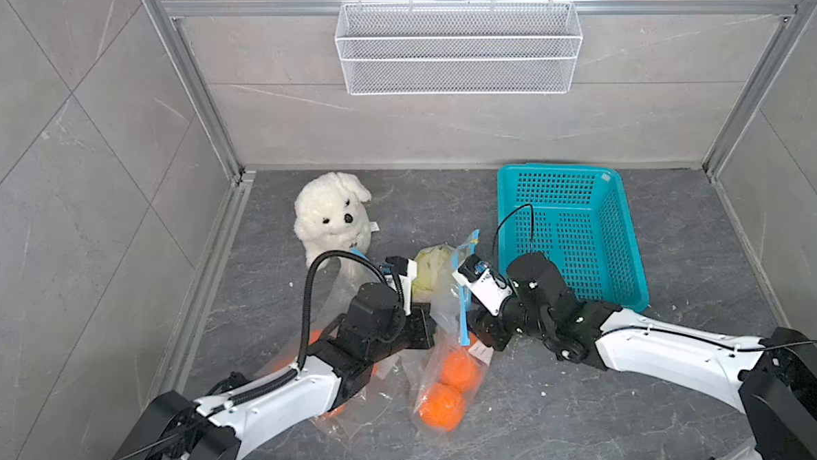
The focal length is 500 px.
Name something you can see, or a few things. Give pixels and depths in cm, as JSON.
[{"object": "orange one right bag", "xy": [457, 372], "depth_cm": 83.9}]
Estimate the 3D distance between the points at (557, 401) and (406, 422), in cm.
26.3
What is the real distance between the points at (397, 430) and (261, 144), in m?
0.751
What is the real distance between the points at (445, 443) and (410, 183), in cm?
58.7
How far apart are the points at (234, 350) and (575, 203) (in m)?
0.768
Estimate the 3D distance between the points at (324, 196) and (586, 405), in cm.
58.9
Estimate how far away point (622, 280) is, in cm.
96.5
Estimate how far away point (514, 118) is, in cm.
115.1
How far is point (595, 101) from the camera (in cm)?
112.7
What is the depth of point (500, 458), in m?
0.818
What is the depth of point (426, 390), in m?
0.817
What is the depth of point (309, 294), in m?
0.677
